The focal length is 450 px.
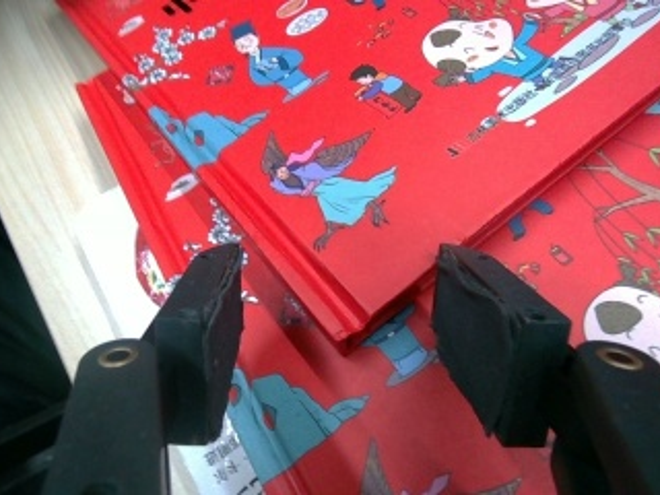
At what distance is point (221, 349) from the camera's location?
76 mm

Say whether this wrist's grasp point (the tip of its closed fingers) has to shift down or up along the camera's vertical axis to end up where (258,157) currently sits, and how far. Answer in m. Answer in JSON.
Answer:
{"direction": "up", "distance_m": 0.035}

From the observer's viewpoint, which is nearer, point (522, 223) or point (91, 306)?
point (522, 223)

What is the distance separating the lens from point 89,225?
159 mm

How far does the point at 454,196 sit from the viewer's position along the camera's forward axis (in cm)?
11.9

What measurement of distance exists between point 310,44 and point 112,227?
0.10m

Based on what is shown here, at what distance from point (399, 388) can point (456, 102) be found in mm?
92

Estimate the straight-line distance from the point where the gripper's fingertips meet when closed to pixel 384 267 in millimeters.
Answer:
13

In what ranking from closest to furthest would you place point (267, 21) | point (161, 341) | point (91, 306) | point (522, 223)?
point (161, 341)
point (522, 223)
point (91, 306)
point (267, 21)

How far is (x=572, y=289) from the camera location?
11.4 cm

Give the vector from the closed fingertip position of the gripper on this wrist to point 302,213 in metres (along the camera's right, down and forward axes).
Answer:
(-0.009, -0.016, 0.011)

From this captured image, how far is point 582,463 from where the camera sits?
6.5 cm

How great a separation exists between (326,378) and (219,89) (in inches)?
4.60

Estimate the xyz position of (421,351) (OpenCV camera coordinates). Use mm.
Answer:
(21, 24, 103)

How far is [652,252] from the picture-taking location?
116 mm

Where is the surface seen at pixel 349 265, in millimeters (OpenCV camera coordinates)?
(4, 4, 108)

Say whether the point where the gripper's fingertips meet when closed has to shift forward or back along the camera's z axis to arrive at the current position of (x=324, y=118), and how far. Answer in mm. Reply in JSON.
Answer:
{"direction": "forward", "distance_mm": 37}

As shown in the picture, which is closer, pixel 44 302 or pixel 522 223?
pixel 522 223

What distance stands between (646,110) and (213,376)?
15.1cm

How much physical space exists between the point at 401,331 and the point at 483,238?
35 millimetres

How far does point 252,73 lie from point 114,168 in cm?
6.2

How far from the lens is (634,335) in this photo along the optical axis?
4.13 inches

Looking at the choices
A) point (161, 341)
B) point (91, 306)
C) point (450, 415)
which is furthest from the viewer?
point (91, 306)

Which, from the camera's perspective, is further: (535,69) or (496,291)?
(535,69)

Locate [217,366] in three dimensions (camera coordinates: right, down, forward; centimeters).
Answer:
(-1.9, 2.0, 7.4)

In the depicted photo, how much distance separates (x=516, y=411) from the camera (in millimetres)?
72

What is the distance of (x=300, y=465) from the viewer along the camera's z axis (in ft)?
0.36
